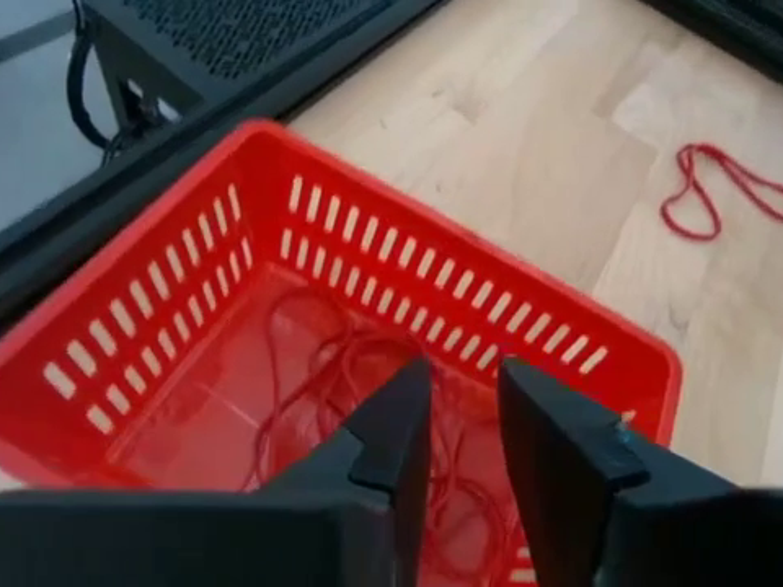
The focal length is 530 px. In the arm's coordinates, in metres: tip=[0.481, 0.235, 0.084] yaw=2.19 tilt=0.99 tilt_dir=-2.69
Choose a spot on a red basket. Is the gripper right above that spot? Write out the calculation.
Red basket: pixel (103, 392)
Going straight down, the gripper lands at: (387, 493)
Error right in the picture ≈ -0.085 m
Error up in the picture ≈ 0.015 m
Picture right, in the arm's axes = (cos(yaw), sin(yaw)) = (cos(2.19), sin(2.19)) = (-0.580, 0.814)
Picture up, in the arm's axes = (-sin(yaw), cos(yaw)) = (-0.814, -0.580)
Move = error right × picture right + error up × picture up = -0.085 × (-0.580, 0.814) + 0.015 × (-0.814, -0.580) = (0.037, -0.078) m
Target = tip + move = (0.481, 0.235) + (0.037, -0.078) = (0.518, 0.157) m
Distance to move = √(0.037² + (-0.078)²) = 0.086 m
Lined up (within 0.02 m)? 0.086 ≥ 0.02, so no
